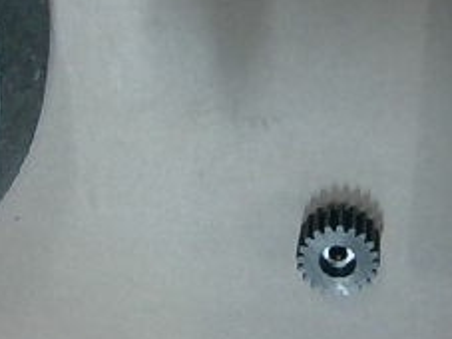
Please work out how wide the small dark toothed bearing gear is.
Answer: 2.1 cm
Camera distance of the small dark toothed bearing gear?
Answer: 24.1 cm
